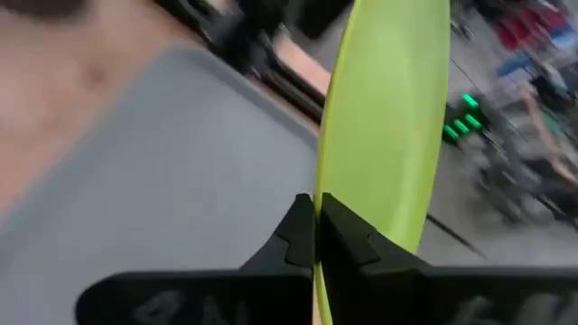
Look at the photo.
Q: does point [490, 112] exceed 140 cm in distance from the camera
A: yes
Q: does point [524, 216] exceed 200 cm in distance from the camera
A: yes
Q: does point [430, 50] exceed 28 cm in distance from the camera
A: no
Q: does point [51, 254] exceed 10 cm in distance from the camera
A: yes
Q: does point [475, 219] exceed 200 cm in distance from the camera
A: yes
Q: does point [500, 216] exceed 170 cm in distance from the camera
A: yes
